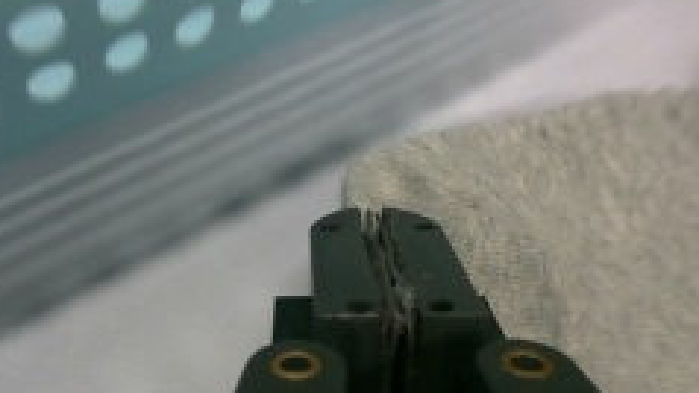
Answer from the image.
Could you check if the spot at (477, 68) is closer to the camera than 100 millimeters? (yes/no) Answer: no
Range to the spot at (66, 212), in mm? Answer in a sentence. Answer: In this image, the depth of the spot at (66, 212) is roughly 129 millimeters.
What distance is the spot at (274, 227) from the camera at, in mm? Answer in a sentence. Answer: As far as I can tell, the spot at (274, 227) is 140 millimeters from the camera.
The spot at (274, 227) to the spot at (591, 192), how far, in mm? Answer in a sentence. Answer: A string stretched from the spot at (274, 227) to the spot at (591, 192) would measure 76 millimeters.
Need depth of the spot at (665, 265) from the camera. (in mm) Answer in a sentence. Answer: The spot at (665, 265) appears at a camera distance of 149 millimeters.
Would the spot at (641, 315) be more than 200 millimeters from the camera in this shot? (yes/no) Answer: no
